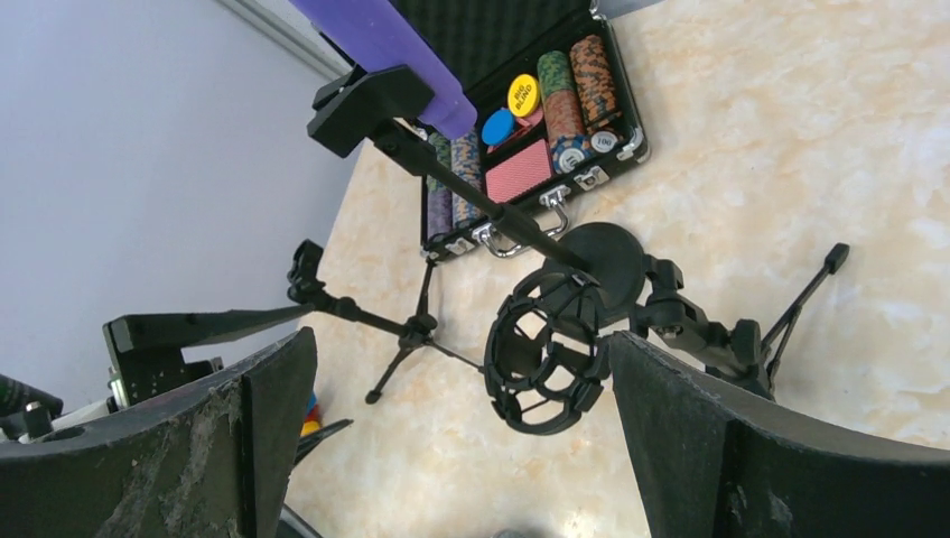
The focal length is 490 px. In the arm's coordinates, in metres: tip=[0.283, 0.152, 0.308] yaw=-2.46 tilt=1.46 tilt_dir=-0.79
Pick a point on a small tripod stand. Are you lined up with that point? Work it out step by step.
Small tripod stand: pixel (413, 331)
Spot straight below the gripper: (738, 466)
Error right in the image ≈ -0.298 m
Error up in the image ≈ 0.176 m
Image right, in the arm's axes = (cos(yaw), sin(yaw)) = (cos(-2.46), sin(-2.46)) = (-0.777, -0.630)
Image up, in the arm's axes = (-sin(yaw), cos(yaw)) = (0.630, -0.777)
Move = error right * image right + error up * image up = -0.298 * (-0.777, -0.630) + 0.176 * (0.630, -0.777) = (0.342, 0.051) m
Goal = tip + move = (0.283, 0.152) + (0.342, 0.051) = (0.625, 0.203) m
Length of the move = sqrt(0.342^2 + 0.051^2) = 0.346 m
Lined up (within 0.02 m)? 0.346 >= 0.02, so no
